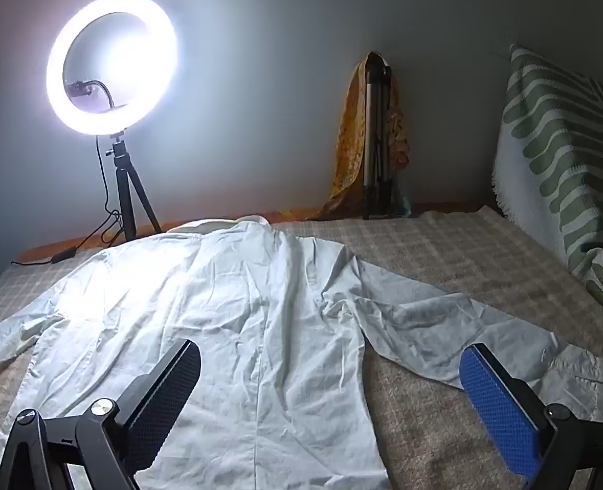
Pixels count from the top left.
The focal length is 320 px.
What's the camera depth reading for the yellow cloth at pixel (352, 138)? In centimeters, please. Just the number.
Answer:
57.4
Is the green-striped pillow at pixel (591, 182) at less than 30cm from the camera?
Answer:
no
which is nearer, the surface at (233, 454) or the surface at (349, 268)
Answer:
surface at (233, 454)
